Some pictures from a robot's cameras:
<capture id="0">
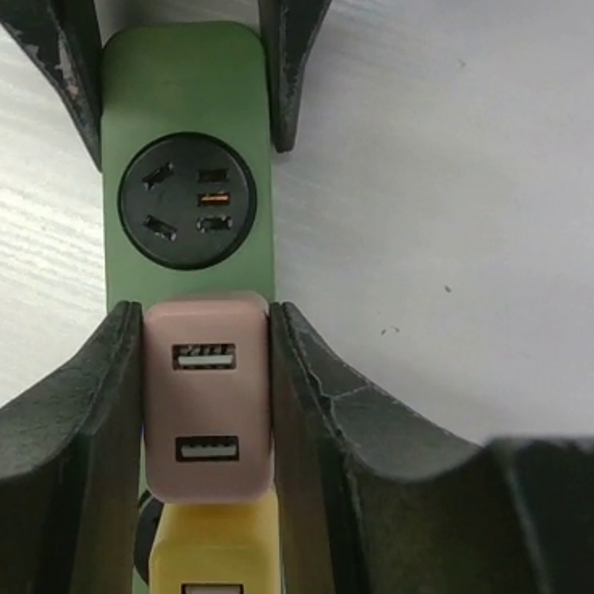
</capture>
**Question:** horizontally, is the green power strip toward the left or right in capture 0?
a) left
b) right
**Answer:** a) left

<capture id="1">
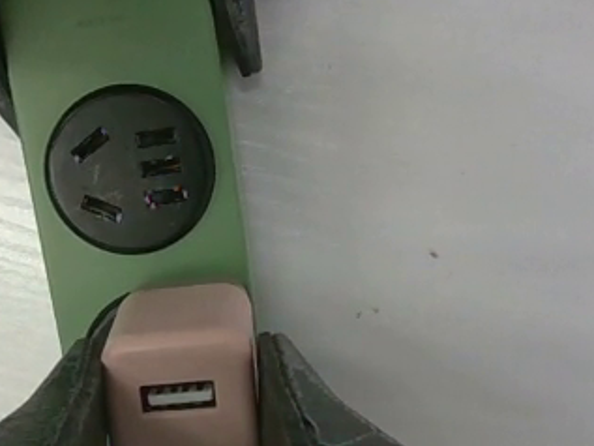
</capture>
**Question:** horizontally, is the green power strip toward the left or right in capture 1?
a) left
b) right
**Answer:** a) left

